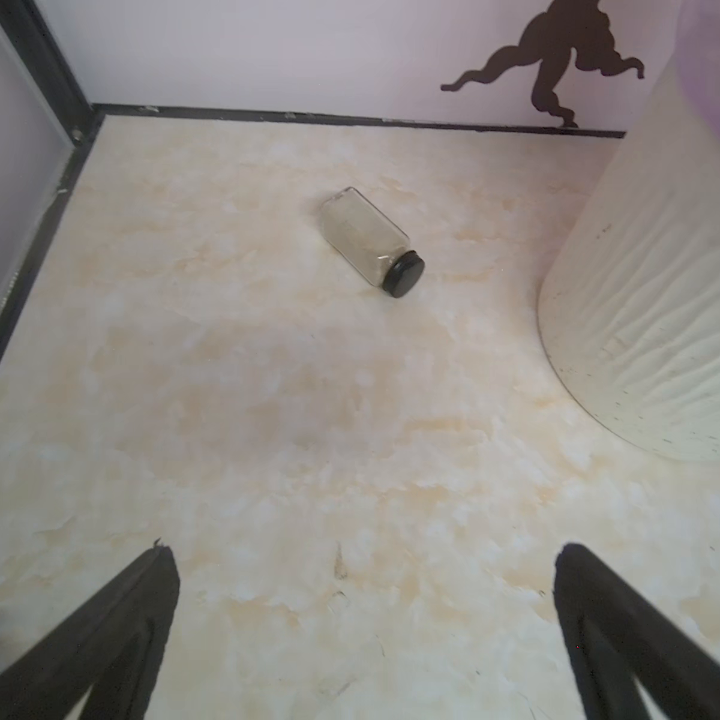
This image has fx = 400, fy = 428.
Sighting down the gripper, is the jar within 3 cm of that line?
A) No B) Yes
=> B
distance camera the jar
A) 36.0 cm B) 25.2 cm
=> A
